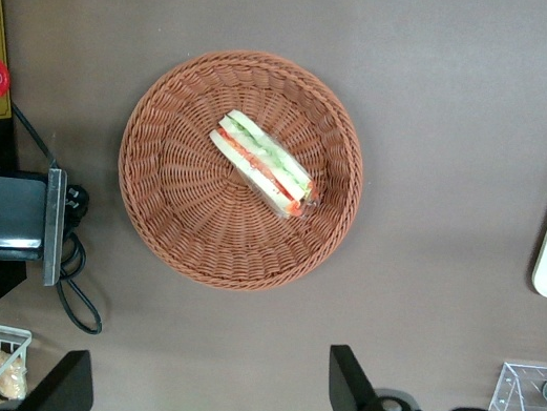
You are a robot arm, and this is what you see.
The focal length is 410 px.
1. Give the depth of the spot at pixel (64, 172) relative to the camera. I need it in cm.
47.4
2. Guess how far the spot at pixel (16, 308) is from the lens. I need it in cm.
60.8
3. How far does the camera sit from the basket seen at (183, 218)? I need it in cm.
54.8
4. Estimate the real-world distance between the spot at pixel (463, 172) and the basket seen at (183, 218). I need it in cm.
37.7
